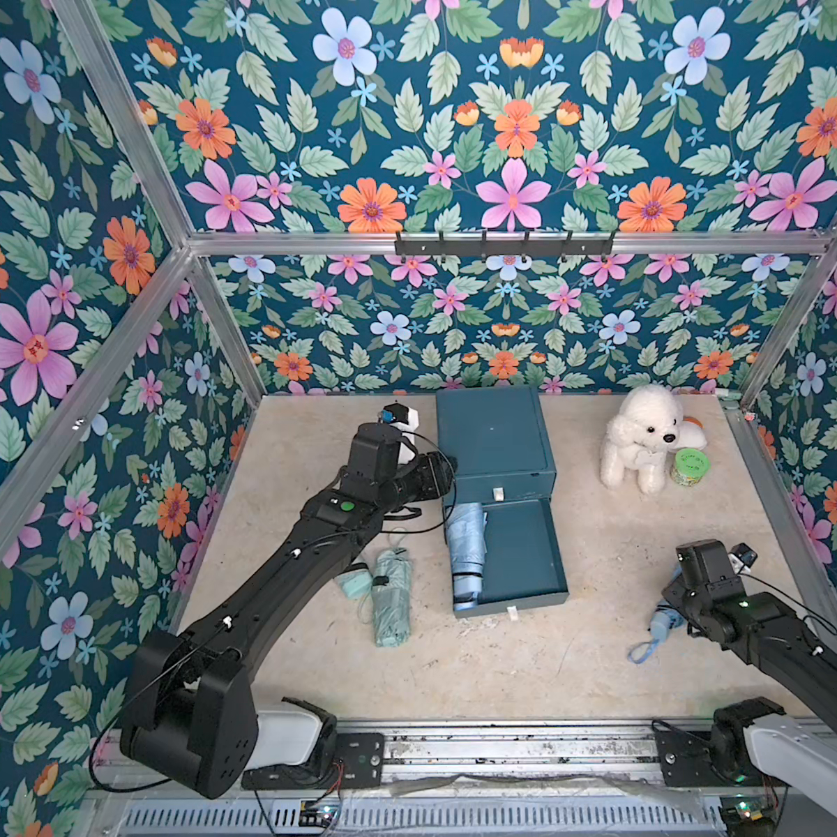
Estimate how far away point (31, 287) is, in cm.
65.0
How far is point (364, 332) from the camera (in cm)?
112.2
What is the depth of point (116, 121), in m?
0.78
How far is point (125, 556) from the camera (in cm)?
82.7
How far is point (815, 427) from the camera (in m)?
1.03
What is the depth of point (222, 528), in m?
1.01
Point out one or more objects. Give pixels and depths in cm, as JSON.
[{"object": "teal lower drawer", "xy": [524, 565], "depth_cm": 87.7}, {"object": "mint green folded umbrella", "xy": [392, 570], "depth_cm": 88.8}, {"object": "white plush dog", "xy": [637, 439], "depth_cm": 96.1}, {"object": "green lidded cup", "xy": [689, 466], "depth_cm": 104.0}, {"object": "orange white toy", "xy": [692, 435], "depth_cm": 109.3}, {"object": "teal drawer cabinet", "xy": [499, 441], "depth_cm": 85.8}]
